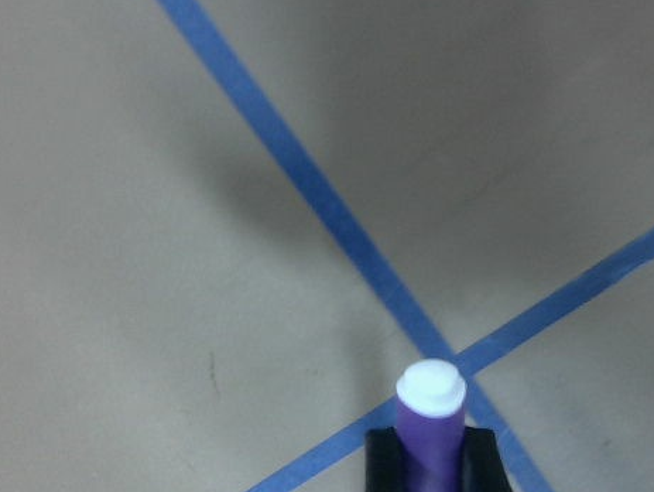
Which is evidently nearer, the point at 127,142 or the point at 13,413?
the point at 127,142

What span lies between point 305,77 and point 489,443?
0.13 metres

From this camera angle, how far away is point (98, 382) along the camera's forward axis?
0.25 meters

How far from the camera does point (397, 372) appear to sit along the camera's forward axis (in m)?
0.24

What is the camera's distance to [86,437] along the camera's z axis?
252mm

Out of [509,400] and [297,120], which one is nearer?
[297,120]

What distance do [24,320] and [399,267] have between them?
133 millimetres

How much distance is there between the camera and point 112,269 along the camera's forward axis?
23.4 centimetres

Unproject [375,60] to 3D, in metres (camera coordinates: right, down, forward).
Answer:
(0.015, -0.060, 0.209)

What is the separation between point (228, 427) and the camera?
24.8 centimetres

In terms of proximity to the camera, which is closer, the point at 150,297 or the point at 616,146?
the point at 616,146

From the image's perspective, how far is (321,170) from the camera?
22.0 centimetres

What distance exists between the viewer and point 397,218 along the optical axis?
0.22m

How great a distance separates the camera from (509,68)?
20.7 centimetres

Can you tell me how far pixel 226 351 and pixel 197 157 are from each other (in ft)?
0.23

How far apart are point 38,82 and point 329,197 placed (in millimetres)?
100

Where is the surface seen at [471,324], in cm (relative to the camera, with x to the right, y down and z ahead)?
(5.2, 2.8, 23.2)

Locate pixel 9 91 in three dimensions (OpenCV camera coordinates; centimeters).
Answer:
(-10.2, -5.0, 21.9)

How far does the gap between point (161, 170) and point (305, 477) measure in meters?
0.12

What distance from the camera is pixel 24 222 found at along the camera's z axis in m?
0.23

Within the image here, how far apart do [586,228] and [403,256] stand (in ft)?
0.21
